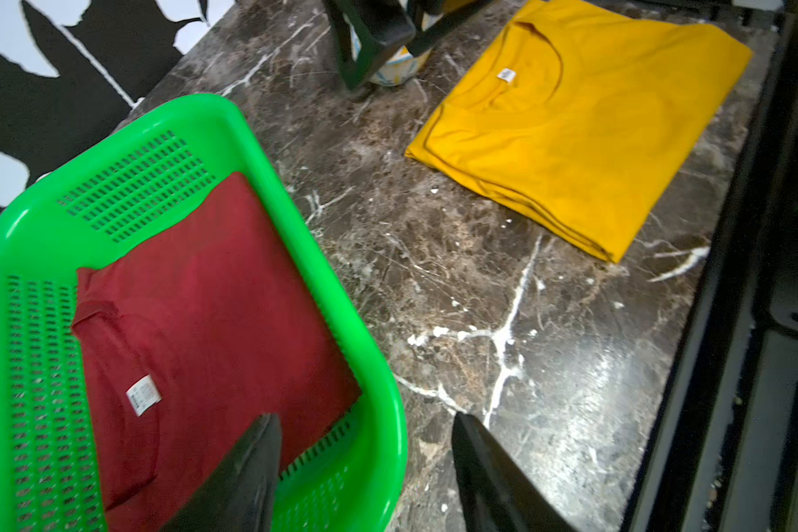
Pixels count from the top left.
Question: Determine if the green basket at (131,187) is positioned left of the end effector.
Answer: Yes

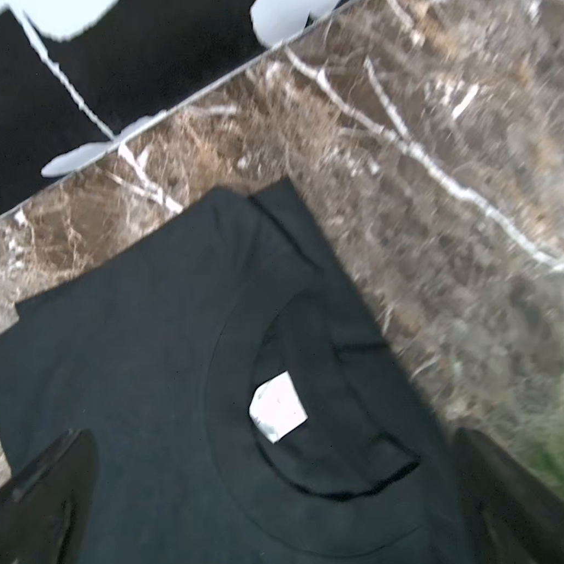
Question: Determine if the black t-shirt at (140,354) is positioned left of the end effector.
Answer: Yes

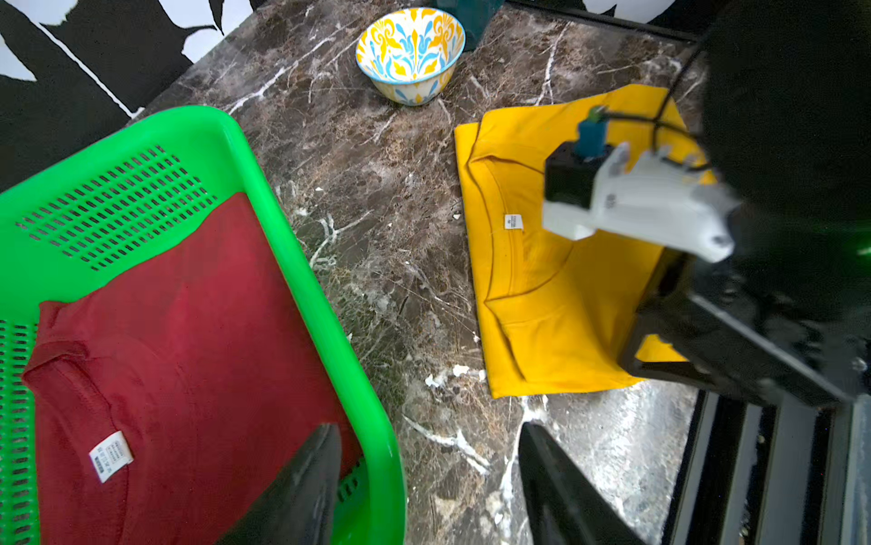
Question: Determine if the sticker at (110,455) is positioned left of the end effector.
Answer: Yes

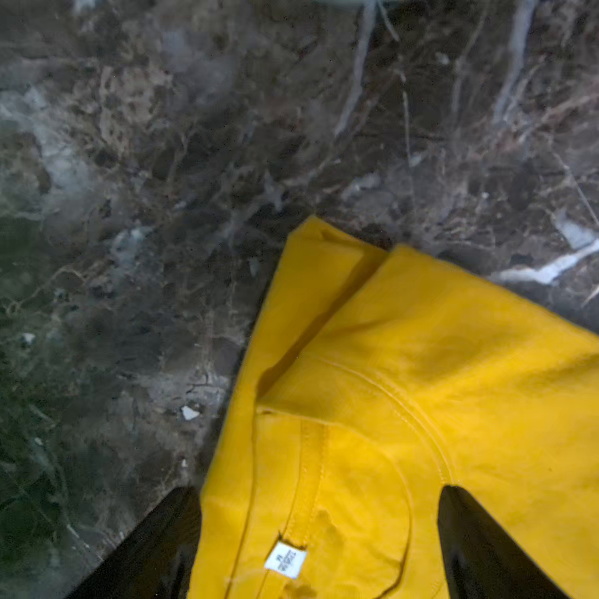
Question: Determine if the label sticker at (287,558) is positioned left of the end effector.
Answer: Yes

